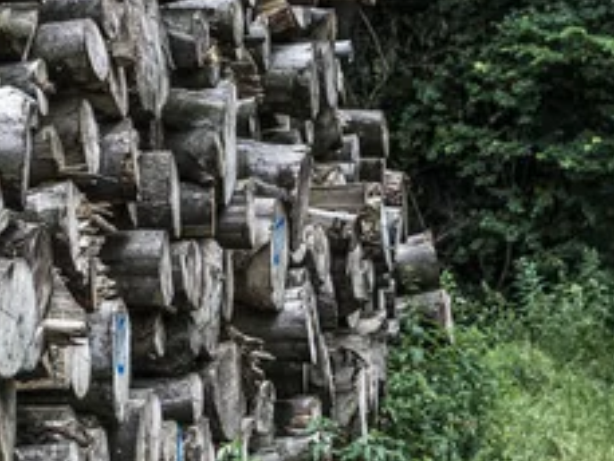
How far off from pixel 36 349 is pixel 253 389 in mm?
2937

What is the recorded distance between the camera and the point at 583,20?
17.3 metres

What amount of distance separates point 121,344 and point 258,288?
1.96 m

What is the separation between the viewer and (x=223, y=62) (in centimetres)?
780

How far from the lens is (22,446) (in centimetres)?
544

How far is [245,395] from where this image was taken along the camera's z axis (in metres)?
7.85

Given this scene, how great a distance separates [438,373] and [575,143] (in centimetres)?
602

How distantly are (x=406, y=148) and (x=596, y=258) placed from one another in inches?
105

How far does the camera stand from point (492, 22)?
58.6 ft

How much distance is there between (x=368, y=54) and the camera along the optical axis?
17956mm

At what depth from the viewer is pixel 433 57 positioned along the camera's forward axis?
17.9 metres

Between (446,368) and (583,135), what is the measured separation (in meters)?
6.00

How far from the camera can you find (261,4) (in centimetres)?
888

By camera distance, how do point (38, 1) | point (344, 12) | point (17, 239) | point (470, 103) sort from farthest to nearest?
point (470, 103)
point (344, 12)
point (38, 1)
point (17, 239)

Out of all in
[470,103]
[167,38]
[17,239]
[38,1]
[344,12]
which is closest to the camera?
[17,239]

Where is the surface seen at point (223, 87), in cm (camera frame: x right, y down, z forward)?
(-38, -66, 744)

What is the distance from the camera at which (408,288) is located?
12850mm

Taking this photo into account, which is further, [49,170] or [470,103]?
[470,103]

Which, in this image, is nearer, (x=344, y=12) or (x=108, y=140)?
(x=108, y=140)

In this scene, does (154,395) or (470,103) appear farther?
(470,103)

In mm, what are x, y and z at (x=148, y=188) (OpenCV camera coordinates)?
(-648, -170, 6590)

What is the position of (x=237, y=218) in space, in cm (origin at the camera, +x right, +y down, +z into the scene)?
(-33, -6, 750)

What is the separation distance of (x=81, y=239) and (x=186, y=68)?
5.53ft
